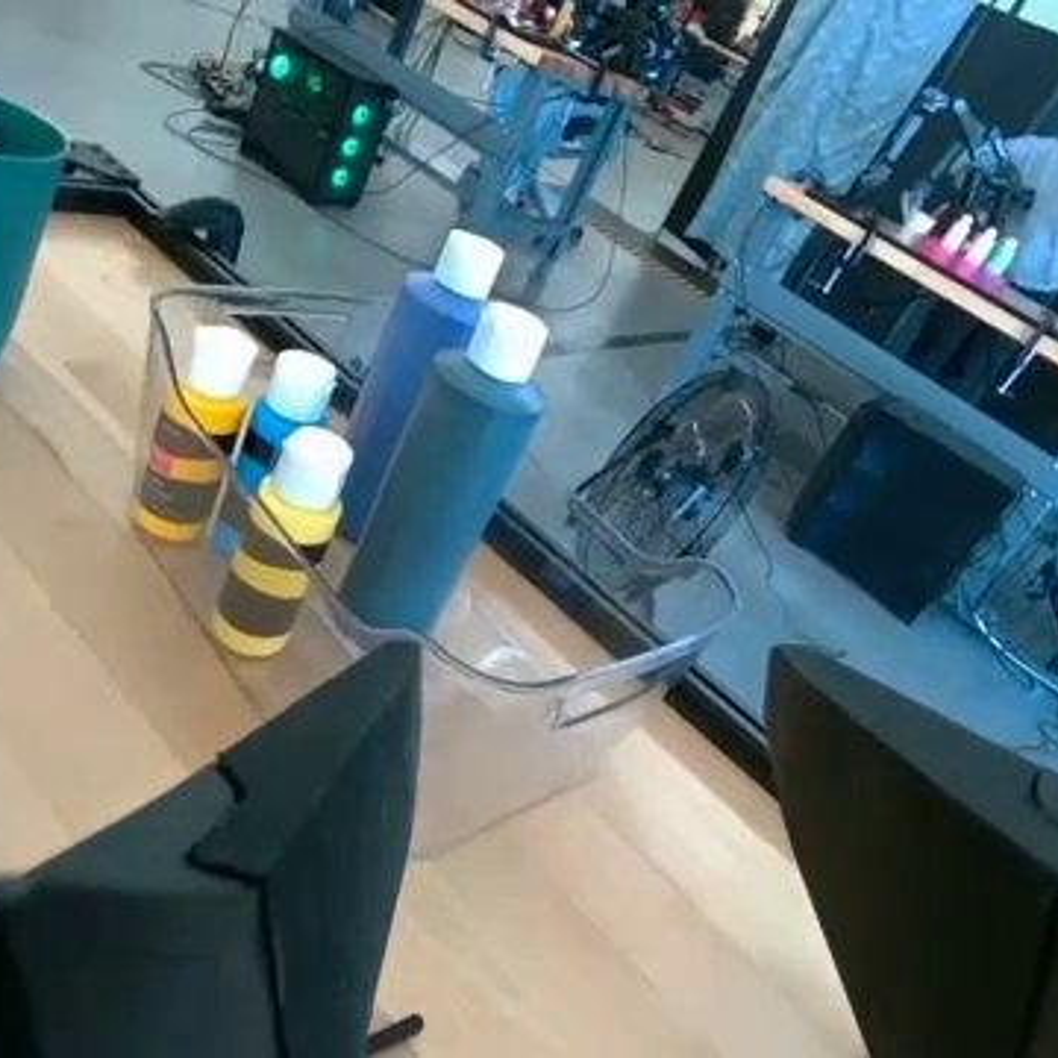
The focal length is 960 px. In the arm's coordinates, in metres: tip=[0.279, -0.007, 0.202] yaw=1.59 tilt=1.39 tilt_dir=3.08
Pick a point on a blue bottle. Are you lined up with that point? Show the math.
Blue bottle: at (477, 412)
Going straight down, the gripper lands: below the image
Gap right in the image ≈ 0.010 m
Gap up in the image ≈ 0.263 m
Image right, in the arm's axes = (cos(yaw), sin(yaw)) = (cos(1.59), sin(1.59)) = (-0.019, 1.000)
Image up, in the arm's axes = (-sin(yaw), cos(yaw)) = (-1.000, -0.019)
Move = gap right × image right + gap up × image up = 0.010 × (-0.019, 1.000) + 0.263 × (-1.000, -0.019) = (-0.263, 0.005) m
New position = tip + move = (0.279, -0.007) + (-0.263, 0.005) = (0.016, -0.002) m
Distance to move = √((-0.263)² + 0.005²) = 0.263 m
Lined up (within 0.02 m)? 0.263 ≥ 0.02, so no
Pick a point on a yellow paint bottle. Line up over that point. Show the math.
Yellow paint bottle: at (189, 451)
Going straight down, the gripper lands: below the image
Gap right in the image ≈ -0.097 m
Gap up in the image ≈ 0.283 m
Image right, in the arm's axes = (cos(yaw), sin(yaw)) = (cos(1.59), sin(1.59)) = (-0.019, 1.000)
Image up, in the arm's axes = (-sin(yaw), cos(yaw)) = (-1.000, -0.019)
Move = gap right × image right + gap up × image up = -0.097 × (-0.019, 1.000) + 0.283 × (-1.000, -0.019) = (-0.281, -0.102) m
New position = tip + move = (0.279, -0.007) + (-0.281, -0.102) = (-0.002, -0.109) m
Distance to move = √((-0.281)² + (-0.102)²) = 0.299 m
Lined up before the move (within 0.02 m)? 0.299 ≥ 0.02, so no
